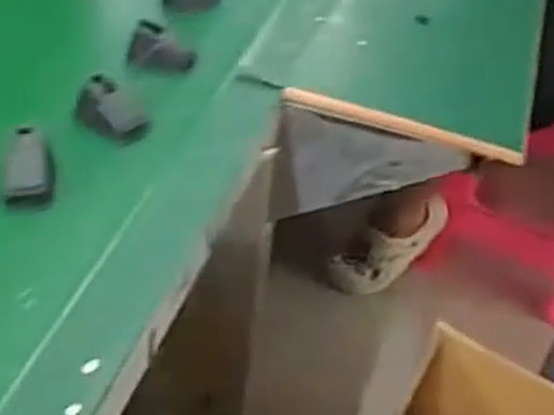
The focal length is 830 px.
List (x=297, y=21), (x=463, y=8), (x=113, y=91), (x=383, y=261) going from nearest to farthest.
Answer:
1. (x=113, y=91)
2. (x=297, y=21)
3. (x=463, y=8)
4. (x=383, y=261)

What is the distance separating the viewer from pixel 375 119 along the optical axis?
0.836 meters

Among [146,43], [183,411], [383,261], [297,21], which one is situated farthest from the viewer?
[383,261]

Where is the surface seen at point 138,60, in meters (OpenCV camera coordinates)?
(-0.139, -0.147, 0.833)

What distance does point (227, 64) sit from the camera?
0.865m

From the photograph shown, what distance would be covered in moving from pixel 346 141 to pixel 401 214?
74.5cm

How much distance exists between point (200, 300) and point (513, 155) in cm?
63.9

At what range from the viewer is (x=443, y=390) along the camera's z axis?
864mm

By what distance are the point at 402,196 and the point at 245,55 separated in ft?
2.585

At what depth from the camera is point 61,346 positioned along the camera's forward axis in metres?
0.580

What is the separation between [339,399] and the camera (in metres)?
1.620

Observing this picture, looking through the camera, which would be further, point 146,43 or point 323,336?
point 323,336

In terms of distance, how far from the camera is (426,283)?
5.150ft

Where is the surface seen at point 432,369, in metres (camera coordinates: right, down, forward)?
(0.159, 0.167, 0.859)

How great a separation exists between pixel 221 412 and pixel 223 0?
2.081 ft

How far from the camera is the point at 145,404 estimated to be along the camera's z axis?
127.2cm

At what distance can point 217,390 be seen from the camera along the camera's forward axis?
1288mm

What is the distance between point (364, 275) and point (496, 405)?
731 millimetres

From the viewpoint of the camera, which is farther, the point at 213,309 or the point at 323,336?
the point at 323,336

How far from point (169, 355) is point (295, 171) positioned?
1.664 feet

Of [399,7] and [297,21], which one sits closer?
[297,21]

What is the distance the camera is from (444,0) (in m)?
1.056

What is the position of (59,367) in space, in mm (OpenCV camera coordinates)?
(-146, 108, 564)
